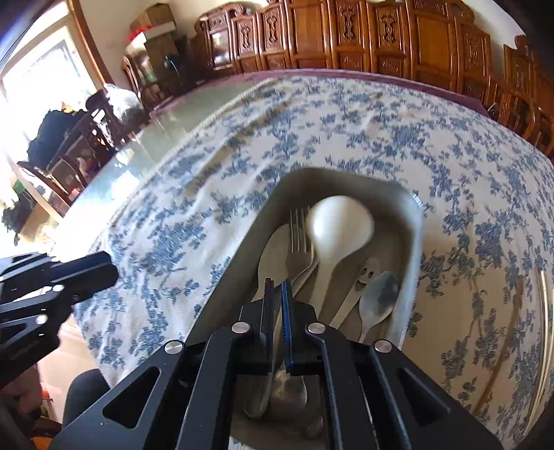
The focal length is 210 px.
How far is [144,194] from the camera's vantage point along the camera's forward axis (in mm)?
325

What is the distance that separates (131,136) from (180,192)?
142.6 cm

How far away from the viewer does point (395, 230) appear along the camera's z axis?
6.99 inches

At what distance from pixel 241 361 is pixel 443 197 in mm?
265

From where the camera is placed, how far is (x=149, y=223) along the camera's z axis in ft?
0.900

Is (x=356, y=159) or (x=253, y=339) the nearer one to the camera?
(x=253, y=339)

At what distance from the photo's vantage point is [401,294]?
0.132 metres

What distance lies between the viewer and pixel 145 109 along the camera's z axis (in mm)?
1210

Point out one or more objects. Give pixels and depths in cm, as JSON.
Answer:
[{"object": "pale flat spoon", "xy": [273, 252], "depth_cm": 17.3}, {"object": "metal tray", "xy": [413, 221], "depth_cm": 14.4}, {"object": "smiley-handled spoon", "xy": [364, 277], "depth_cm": 16.7}, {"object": "big white spoon", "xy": [337, 225], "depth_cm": 15.6}]

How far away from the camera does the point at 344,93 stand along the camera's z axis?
39.5 cm

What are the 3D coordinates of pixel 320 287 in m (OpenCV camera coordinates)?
(0.034, 0.041, 0.156)

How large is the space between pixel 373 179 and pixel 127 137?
1.618 m

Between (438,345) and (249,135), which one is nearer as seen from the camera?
(438,345)

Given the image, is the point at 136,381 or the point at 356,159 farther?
the point at 356,159

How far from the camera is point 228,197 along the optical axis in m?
0.264

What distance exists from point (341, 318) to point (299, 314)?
3.14 inches

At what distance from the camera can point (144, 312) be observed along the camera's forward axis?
19.4cm

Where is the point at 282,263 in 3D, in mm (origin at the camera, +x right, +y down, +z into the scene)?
(6, 24, 171)
